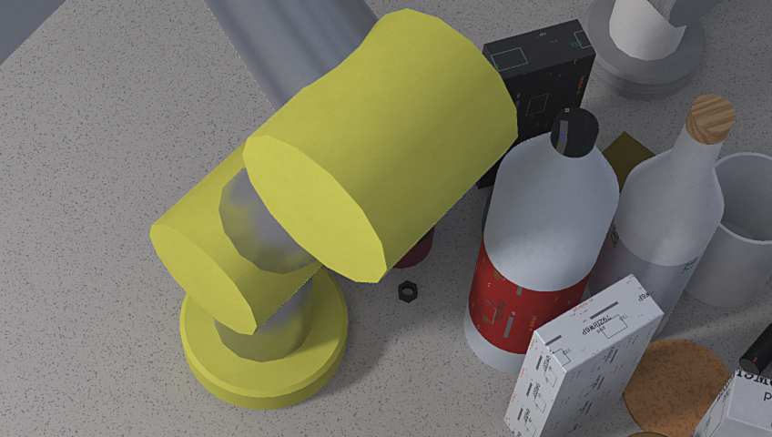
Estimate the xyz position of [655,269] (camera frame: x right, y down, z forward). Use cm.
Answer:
(20.6, 3.9, 103.1)

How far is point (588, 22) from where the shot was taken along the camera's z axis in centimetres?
128.2

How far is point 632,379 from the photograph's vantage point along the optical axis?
1136mm

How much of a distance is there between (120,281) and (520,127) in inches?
14.48

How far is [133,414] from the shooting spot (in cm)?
110.3

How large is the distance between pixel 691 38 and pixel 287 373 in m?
0.51

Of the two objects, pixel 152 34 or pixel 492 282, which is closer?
pixel 492 282

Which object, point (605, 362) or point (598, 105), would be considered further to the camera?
point (598, 105)

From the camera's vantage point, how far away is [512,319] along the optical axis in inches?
41.41

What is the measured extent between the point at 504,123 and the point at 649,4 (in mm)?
500

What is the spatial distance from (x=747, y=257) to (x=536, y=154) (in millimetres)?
273

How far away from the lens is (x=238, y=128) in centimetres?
124.5

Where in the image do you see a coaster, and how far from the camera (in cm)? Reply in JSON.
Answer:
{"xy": [674, 387], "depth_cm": 113.4}

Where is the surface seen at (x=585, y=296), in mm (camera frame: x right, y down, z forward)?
(170, 66, 1149)

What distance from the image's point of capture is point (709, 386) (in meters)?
1.14

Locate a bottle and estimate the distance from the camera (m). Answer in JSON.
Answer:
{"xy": [539, 238], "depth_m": 0.937}

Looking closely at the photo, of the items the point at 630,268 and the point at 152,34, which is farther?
the point at 152,34

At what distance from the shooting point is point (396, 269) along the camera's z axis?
118.1 cm

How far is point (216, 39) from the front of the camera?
1294 millimetres
